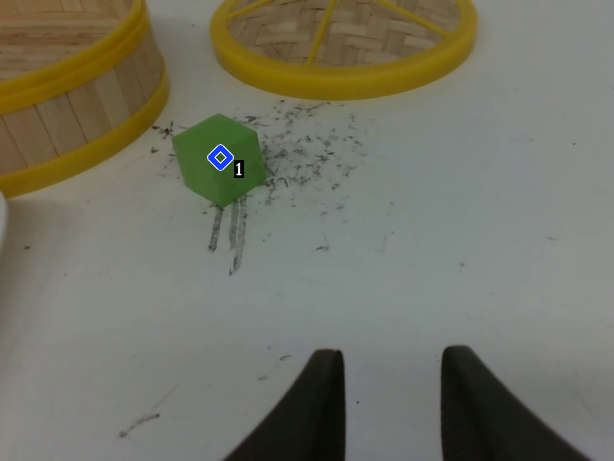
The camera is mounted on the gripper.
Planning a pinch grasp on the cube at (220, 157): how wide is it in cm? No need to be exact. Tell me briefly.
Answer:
I'd say 5 centimeters.
